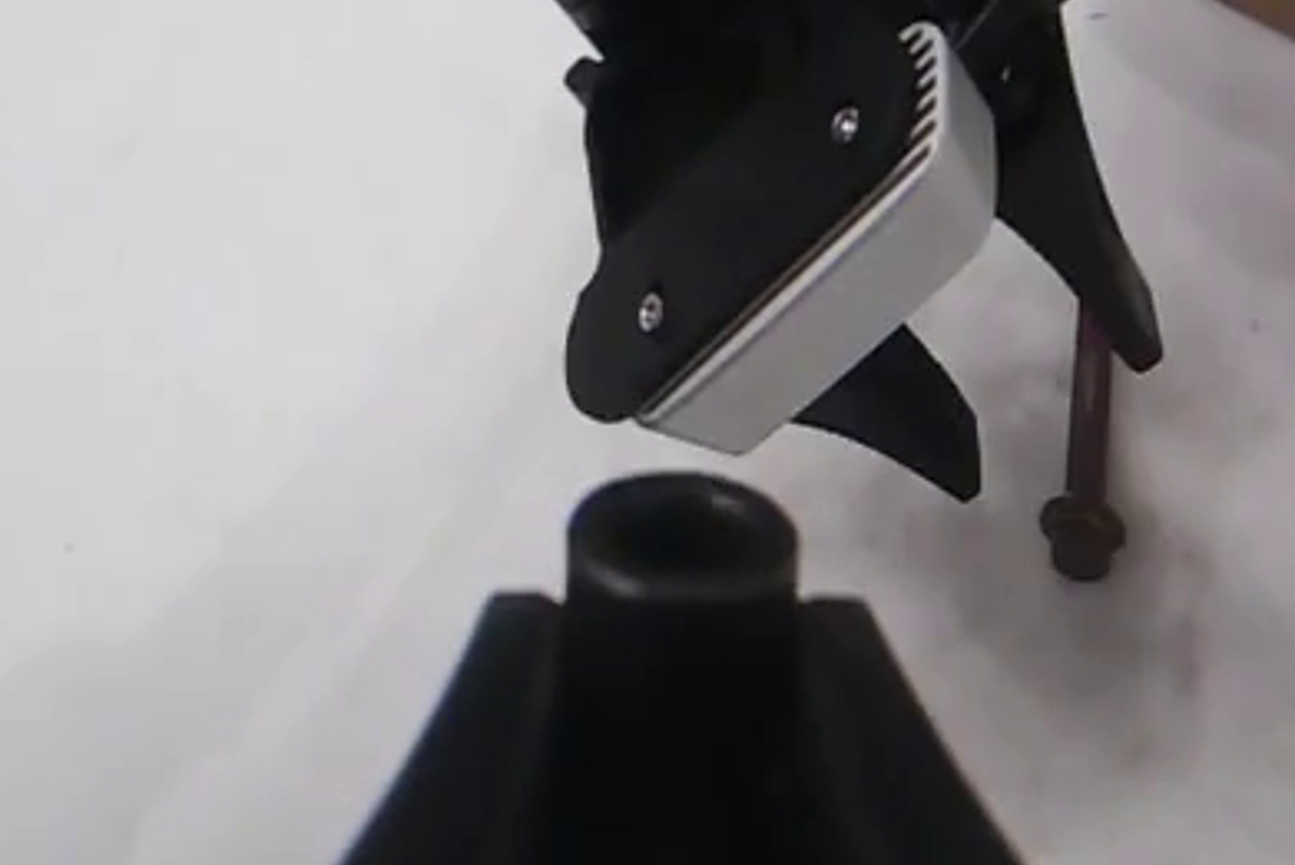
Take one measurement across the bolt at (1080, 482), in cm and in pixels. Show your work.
Physical size ≈ 5.1 cm
Edge pixels: (1073, 360), (1086, 581)
Apparent size = √((1086 - 1073)² + (581 - 360)²) = 221 px
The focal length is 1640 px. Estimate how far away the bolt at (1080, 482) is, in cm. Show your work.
Distance = focal length × physical size / apparent size = 1640 × 5.1 / 221 = 37.8 cm
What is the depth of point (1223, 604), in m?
0.34
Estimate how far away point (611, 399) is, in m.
0.26
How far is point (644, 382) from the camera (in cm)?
25.0
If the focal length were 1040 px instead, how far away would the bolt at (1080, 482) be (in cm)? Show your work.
Distance = focal length × physical size / apparent size = 1040 × 5.1 / 221 = 24.0 cm
